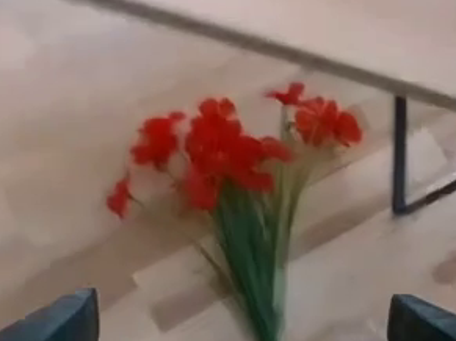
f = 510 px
**Let's figure out how wide the orange bloom seen at x=323, y=122 is.**
The orange bloom seen at x=323, y=122 has a width of 3.0 cm.

**How much distance separates the camera from the orange bloom seen at x=323, y=122?**
The distance between the camera and the orange bloom seen at x=323, y=122 comes out to 38.9 cm.

**Determine the length of the orange bloom seen at x=323, y=122.**
End to end, the orange bloom seen at x=323, y=122 spans about 4.6 cm.

**Estimate the camera's range to the dark red flower seen at x=157, y=146.**
From the viewpoint of this photo, the dark red flower seen at x=157, y=146 is 35.9 cm away.

